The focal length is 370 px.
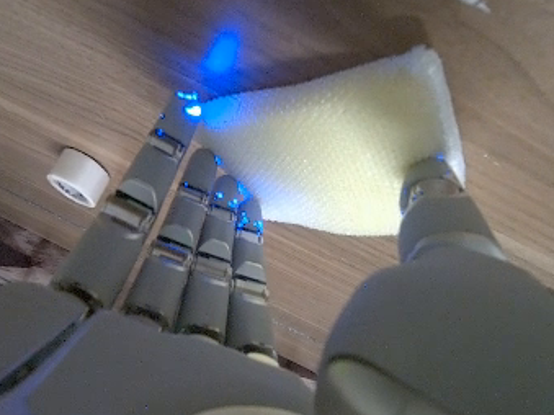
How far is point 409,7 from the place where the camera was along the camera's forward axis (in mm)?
112

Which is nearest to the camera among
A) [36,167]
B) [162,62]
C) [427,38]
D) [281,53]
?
[427,38]

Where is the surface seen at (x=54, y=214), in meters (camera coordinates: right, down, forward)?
(-0.310, 0.010, 0.475)

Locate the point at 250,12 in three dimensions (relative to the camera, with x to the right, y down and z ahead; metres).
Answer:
(-0.010, -0.059, 0.129)

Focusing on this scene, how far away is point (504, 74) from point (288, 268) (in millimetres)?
213

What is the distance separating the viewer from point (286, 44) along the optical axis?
134 mm

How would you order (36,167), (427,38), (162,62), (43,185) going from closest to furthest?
(427,38)
(162,62)
(36,167)
(43,185)

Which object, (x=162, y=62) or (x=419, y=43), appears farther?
(x=162, y=62)

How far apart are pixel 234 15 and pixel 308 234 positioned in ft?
0.46

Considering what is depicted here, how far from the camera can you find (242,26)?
0.14m

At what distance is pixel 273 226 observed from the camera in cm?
25.2

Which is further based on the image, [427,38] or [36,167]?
[36,167]

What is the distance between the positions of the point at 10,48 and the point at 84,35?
0.07 m

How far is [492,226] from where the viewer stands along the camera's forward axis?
173mm

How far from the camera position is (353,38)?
123mm

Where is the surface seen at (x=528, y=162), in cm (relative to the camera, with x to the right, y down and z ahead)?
(8.5, -1.3, 14.0)

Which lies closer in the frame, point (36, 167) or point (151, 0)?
point (151, 0)

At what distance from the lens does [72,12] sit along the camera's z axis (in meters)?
0.16

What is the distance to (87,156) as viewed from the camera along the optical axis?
0.888 ft

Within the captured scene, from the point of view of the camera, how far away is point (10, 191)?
1.531ft

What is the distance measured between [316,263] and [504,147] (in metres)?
0.16

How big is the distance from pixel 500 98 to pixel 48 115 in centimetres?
25.6

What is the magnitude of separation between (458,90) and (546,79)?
21mm
